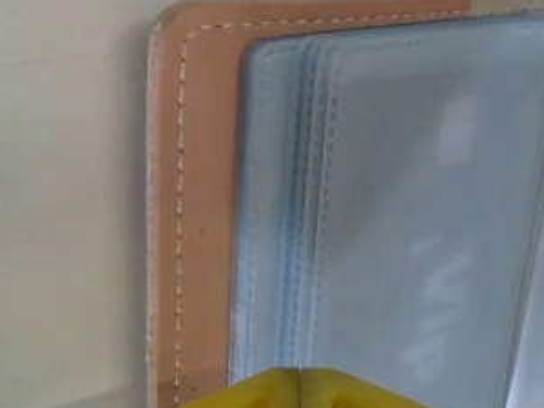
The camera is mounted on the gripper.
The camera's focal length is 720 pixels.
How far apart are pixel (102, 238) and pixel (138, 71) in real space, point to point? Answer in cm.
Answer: 2.2 cm
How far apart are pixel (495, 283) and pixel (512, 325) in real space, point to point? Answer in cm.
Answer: 1.5 cm
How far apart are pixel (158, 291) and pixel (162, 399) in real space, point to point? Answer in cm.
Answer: 1.7 cm
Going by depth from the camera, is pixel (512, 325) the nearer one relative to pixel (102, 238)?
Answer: No
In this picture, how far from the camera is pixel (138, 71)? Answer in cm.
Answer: 8.8 cm
